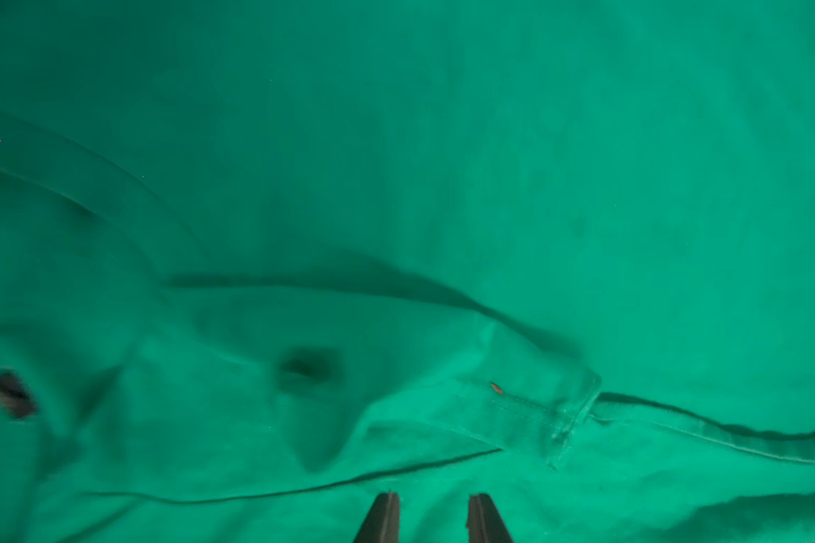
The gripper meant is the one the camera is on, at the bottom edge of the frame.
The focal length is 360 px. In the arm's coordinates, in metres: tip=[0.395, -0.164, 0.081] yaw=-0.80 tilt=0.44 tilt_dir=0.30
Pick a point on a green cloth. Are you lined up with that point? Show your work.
Green cloth: pixel (294, 218)
Spot straight below the gripper: (408, 420)
Gap right in the picture ~ -0.044 m
Gap up in the picture ~ 0.081 m
Picture right, in the arm's axes = (cos(yaw), sin(yaw)) = (cos(-0.80), sin(-0.80)) = (0.697, -0.717)
Picture up, in the arm's axes = (-sin(yaw), cos(yaw)) = (0.717, 0.697)
Move = gap right * picture right + gap up * picture up = -0.044 * (0.697, -0.717) + 0.081 * (0.717, 0.697) = (0.027, 0.088) m
Target = tip + move = (0.395, -0.164) + (0.027, 0.088) = (0.422, -0.076) m
Length of the move = sqrt(0.027**2 + 0.088**2) = 0.092 m
Lined up (within 0.02 m)? 0.092 >= 0.02, so no
